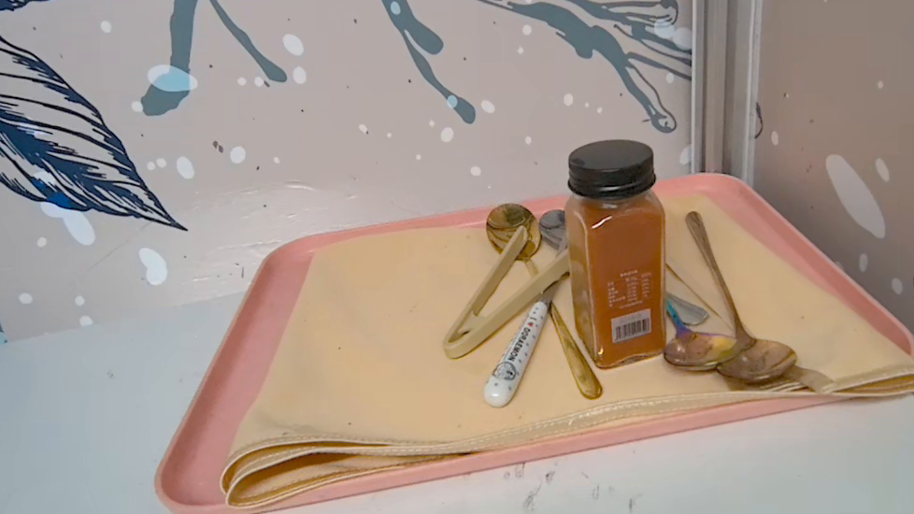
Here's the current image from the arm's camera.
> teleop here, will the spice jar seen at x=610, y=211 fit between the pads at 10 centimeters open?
yes
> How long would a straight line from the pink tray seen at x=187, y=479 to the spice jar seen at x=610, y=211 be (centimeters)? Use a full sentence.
The actual distance between the pink tray seen at x=187, y=479 and the spice jar seen at x=610, y=211 is close to 24.1 centimeters.
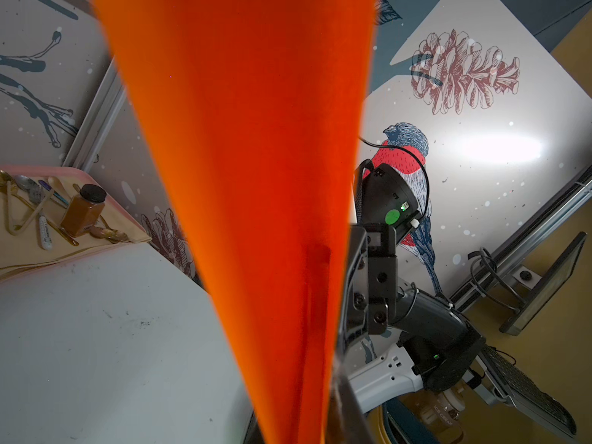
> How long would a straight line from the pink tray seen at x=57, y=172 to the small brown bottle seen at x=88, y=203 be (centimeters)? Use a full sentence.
The actual distance between the pink tray seen at x=57, y=172 and the small brown bottle seen at x=88, y=203 is close to 22.6 centimeters.
